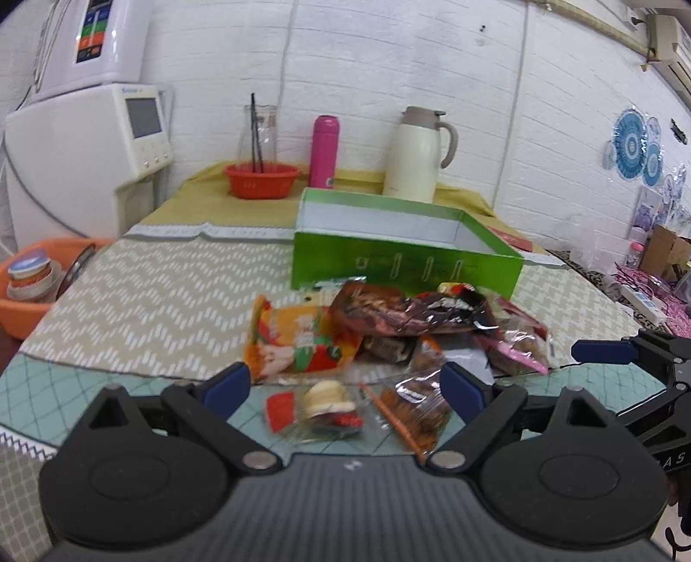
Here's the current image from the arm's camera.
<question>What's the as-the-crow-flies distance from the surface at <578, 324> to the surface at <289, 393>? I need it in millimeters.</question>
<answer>About 398 millimeters.</answer>
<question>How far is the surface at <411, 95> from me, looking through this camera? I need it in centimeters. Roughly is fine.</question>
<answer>Estimated at 73 centimeters.</answer>
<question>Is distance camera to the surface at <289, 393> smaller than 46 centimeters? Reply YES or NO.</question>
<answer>YES</answer>
